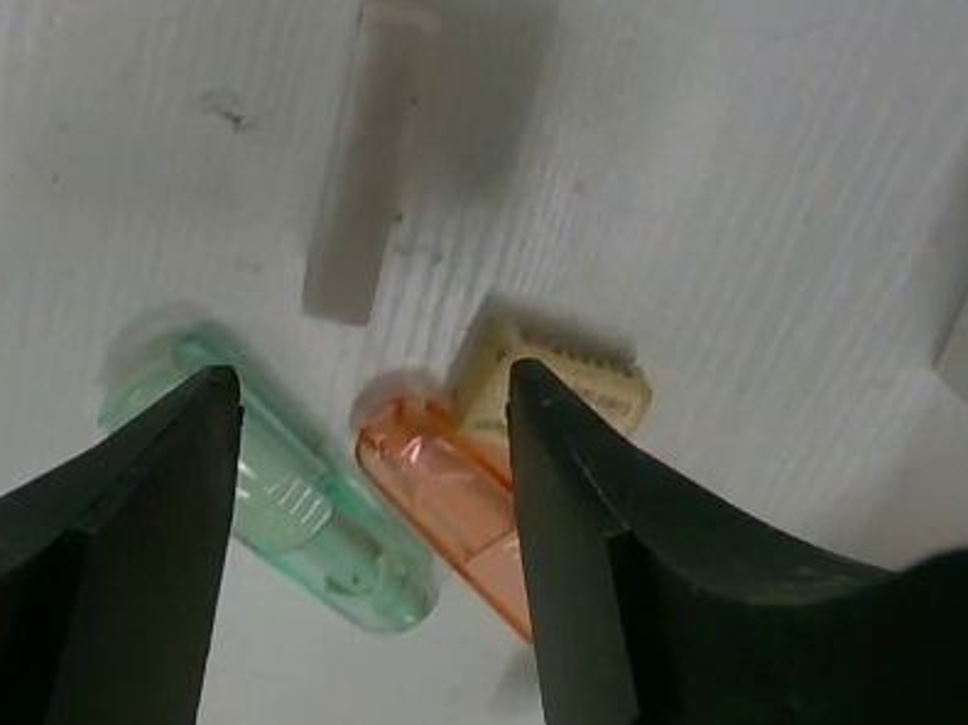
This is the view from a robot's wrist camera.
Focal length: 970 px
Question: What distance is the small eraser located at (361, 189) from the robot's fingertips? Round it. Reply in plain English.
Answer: The small eraser located at (361, 189) lies roughly 4 centimetres from the fingertips.

